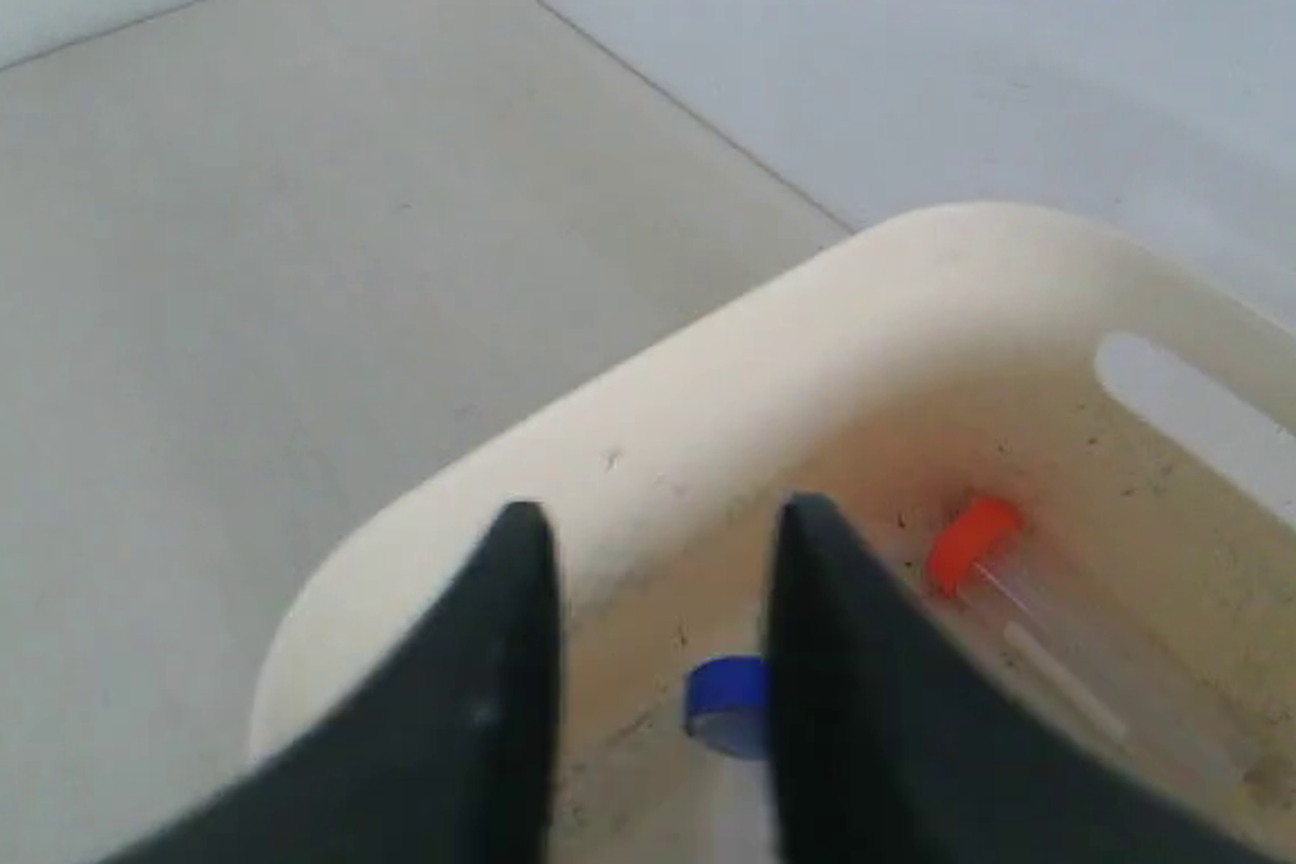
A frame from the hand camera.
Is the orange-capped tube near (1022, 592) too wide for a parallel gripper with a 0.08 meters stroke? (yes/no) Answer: No
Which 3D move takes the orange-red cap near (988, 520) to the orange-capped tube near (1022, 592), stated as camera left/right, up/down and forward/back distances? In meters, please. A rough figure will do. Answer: right by 0.01 / down by 0.02 / back by 0.01
